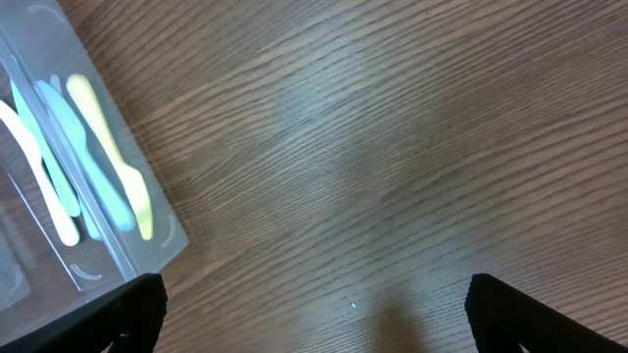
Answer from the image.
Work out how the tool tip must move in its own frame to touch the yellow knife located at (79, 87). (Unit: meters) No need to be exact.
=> In the gripper frame, the offset from the fingertips to the yellow knife located at (79, 87) is 0.23 meters left, 0.02 meters up and 0.24 meters forward.
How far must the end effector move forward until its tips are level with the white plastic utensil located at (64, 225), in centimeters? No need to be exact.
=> Around 22 centimeters forward.
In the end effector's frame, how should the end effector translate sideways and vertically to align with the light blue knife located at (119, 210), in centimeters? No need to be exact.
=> In the gripper's own frame, pointing the fingers straight at the light blue knife located at (119, 210) calls for a shift of 20 centimeters left and 10 centimeters down.
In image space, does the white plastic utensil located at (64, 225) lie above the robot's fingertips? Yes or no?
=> Yes.
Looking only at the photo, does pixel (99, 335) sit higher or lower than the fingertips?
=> Pixel (99, 335) is lower in the photo.
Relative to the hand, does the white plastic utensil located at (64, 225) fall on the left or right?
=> Going by the photo, left.
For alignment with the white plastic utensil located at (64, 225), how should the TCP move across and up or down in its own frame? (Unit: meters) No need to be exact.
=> The gripper should go 0.27 meters left and 0.12 meters down.
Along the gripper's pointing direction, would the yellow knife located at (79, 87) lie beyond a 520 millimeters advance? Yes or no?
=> no
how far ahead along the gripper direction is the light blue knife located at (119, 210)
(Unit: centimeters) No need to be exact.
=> 21 centimeters more.
